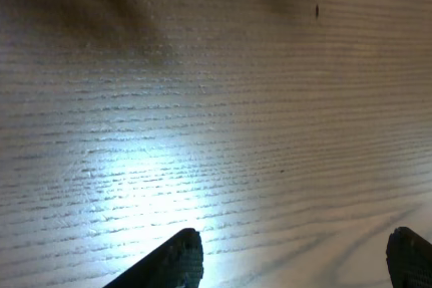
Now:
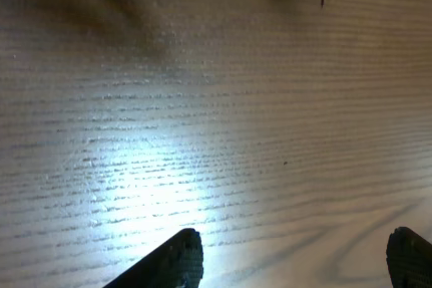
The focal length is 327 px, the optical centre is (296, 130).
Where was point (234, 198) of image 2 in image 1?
[231, 206]
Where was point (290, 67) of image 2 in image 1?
[286, 77]
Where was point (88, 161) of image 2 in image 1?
[87, 171]
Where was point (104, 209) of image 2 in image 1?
[103, 219]
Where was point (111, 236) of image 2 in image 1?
[110, 245]
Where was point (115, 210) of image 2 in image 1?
[114, 219]
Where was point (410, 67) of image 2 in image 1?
[405, 75]
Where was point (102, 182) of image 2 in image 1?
[101, 192]
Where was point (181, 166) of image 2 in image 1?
[179, 175]
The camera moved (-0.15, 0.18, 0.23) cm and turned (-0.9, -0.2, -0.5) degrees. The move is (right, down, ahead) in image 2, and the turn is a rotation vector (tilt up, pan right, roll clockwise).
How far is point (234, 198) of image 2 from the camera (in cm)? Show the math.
Same point in image 1: (231, 206)
Lens distortion: small
Corrected for the turn = (231, 206) rotated by (0.9, 0.2, 0.5) degrees = (232, 200)
Shift in x = 232 - 234 = -2 px, too small to triangulate
Depth: about 17.9 cm
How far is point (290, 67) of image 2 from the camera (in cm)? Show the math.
Same point in image 1: (286, 77)
Lens distortion: small
Corrected for the turn = (286, 77) rotated by (0.9, 0.2, 0.5) degrees = (288, 72)
Shift in y = 72 - 67 = 5 px, too small to triangulate
Depth: about 16.5 cm
